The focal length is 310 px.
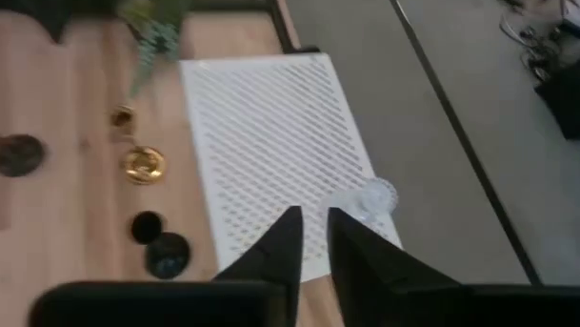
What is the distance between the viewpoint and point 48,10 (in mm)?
544

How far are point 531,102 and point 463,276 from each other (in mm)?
1546

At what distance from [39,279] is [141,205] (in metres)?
0.157

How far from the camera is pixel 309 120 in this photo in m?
0.440

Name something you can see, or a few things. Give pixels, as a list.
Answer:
- clear glass candle stick holder [371, 199]

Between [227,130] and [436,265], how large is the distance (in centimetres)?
149.2

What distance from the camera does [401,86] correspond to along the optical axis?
6.515 ft

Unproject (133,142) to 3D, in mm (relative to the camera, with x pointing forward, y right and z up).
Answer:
(518, -263, 35)

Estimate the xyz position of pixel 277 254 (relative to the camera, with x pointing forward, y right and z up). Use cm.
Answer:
(7.0, -0.3, -2.0)

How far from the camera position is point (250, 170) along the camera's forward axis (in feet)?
1.270

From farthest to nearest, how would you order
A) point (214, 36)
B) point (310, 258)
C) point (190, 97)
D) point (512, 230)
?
point (512, 230), point (214, 36), point (190, 97), point (310, 258)

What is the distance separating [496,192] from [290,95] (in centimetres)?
187.4

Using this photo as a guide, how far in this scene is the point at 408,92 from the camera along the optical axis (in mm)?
1980

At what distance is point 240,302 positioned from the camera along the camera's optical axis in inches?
1.39

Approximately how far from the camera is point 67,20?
1.859ft

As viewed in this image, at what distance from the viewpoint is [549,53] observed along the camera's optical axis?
2545 mm

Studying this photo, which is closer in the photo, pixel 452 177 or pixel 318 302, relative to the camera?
pixel 318 302

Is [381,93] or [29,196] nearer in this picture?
[29,196]
